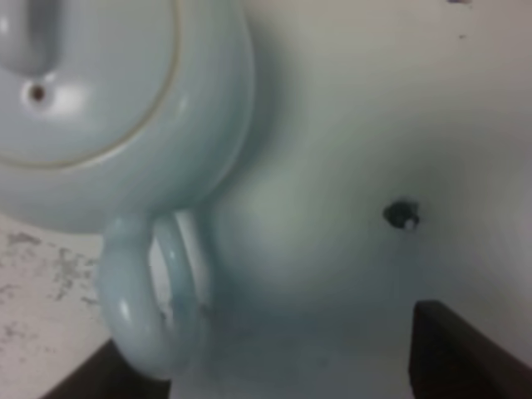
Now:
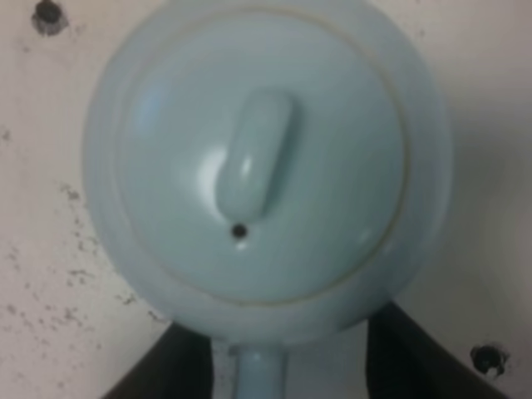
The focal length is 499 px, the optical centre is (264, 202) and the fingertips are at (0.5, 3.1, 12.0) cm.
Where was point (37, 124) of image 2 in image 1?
out of view
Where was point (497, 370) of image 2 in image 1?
[413, 220]
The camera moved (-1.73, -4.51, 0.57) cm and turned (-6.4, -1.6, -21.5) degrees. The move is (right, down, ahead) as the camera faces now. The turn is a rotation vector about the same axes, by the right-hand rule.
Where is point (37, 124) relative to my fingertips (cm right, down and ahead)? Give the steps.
Same point in image 1: out of view, so can't triangulate
Depth by eye ≈ 15.5 cm
Right of the camera = (x − centre x) × depth ÷ focal length = (37 − 264) × 15.5 ÷ 499 = -7.1 cm
Down from the camera = (y − centre y) × depth ÷ focal length = (124 − 202) × 15.5 ÷ 499 = -2.4 cm
From the fingertips = (right, down, depth) − fingertips = (-7.1, -2.4, 15.5) − (0.5, 3.1, 12.0) = (-7.6, -5.5, 3.5) cm
Is that point where the fingertips would close? no
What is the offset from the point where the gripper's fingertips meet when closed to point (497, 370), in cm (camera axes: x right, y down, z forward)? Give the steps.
Same point in image 1: (413, 220)
Lens distortion: small
Without the rotation = (413, 220) rotated by (6.4, 1.6, 21.5) degrees = (421, 222)
Disparity in y = 222 − 370 = -148 px
Pixels from centre = 222 − 202 = 20 px
Depth = (focal length × move down − pixels from centre × move ahead) ÷ disparity = (499 × (-4.51) − 20 × 0.57) ÷ (-148) = (-2250.49 − 11.4) ÷ (-148) = -2261.89 ÷ (-148) = 15.3 cm
Right of the camera ≈ 7.0 cm
Down from the camera ≈ 5.1 cm
From the fingertips = (right, down, depth) − fingertips = (7.0, 5.1, 15.3) − (0.5, 3.1, 12.0) = (6.5, 2.0, 3.3) cm
Is that point where the fingertips would close? no
